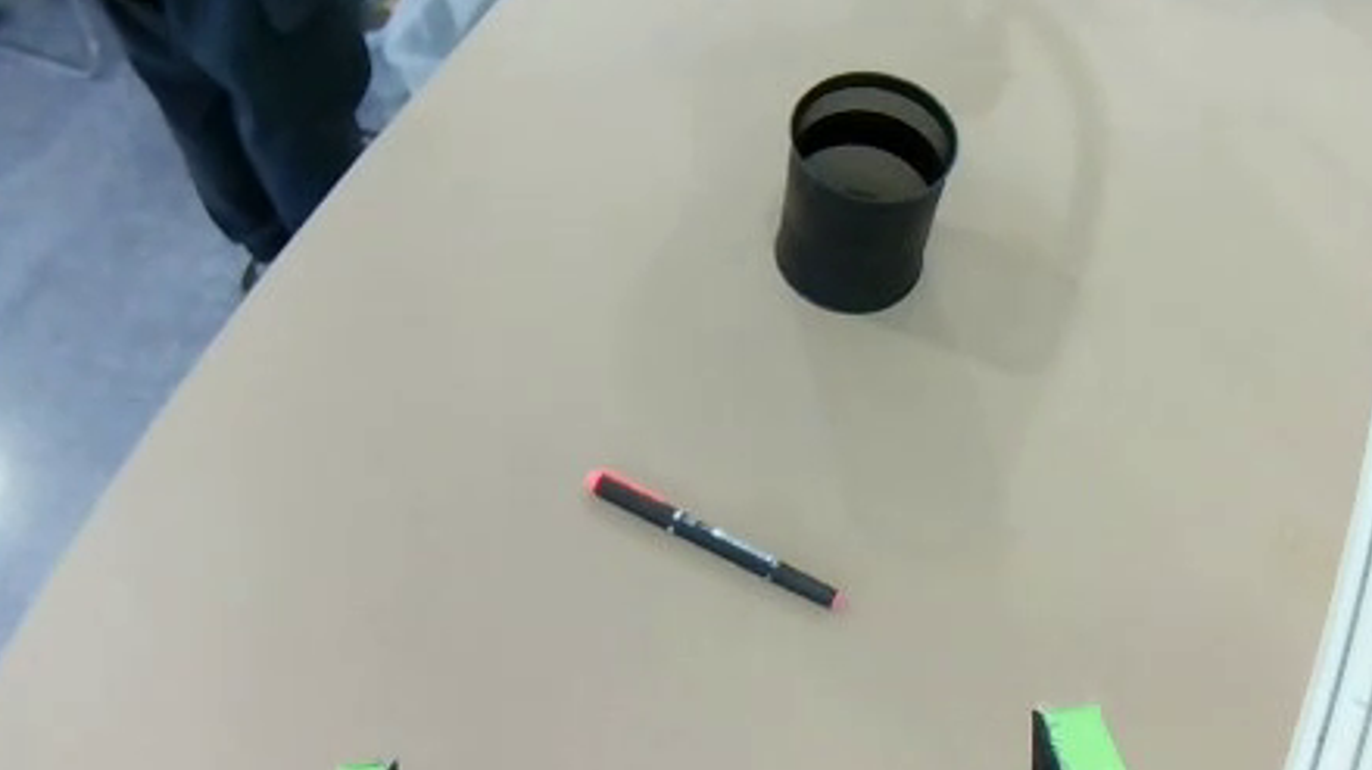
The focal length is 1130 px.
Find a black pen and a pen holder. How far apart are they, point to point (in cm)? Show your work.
Black pen: at (609, 487), depth ≈ 54.7 cm
Pen holder: at (871, 138), depth ≈ 56.8 cm
Gap across the image ≈ 22.3 cm
Depth gap = 56.8 − 54.7 = 2.1 cm
Distance = √(gap across the image² + depth gap²) = √(22.3² + 2.1²) = 22.4 cm
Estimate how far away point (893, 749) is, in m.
0.504
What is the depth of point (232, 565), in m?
0.533
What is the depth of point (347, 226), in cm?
62.1
